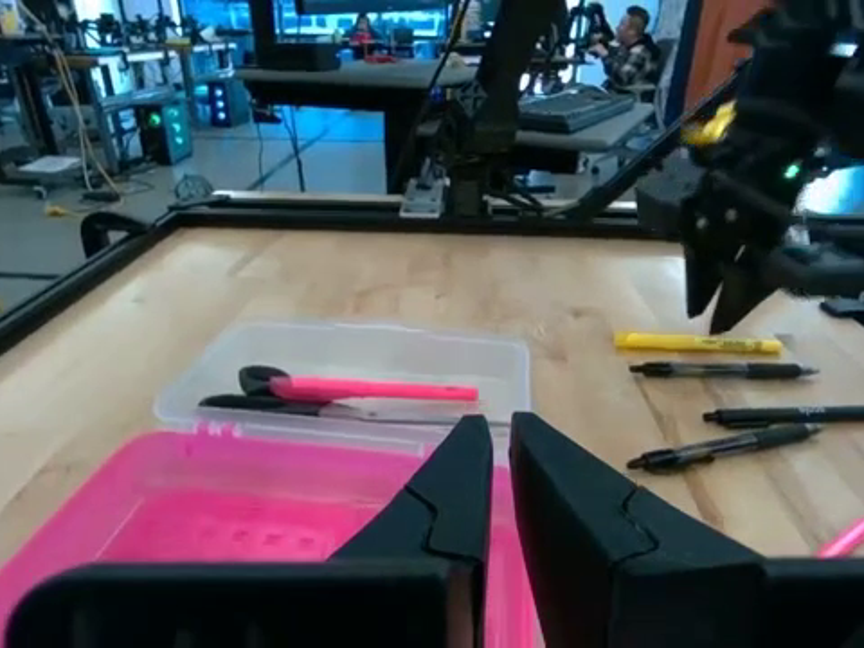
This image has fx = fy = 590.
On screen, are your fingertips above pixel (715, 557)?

Yes.

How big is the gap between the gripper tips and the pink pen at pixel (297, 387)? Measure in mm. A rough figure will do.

The gap is 284 mm.

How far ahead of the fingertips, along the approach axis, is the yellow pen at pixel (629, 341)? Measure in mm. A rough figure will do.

About 347 mm.

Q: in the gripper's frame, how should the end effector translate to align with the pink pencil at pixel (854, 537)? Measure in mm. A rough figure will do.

You'd go 201 mm right and 145 mm down.

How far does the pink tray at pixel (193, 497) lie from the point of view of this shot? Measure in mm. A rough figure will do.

Close to 312 mm.

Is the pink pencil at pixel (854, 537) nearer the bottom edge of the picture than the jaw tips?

Yes.

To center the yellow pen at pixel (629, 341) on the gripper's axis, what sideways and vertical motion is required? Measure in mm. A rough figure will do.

Shift 142 mm right and 115 mm down.

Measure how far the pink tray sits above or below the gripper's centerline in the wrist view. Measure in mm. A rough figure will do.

136 mm down relative to the gripper axis.

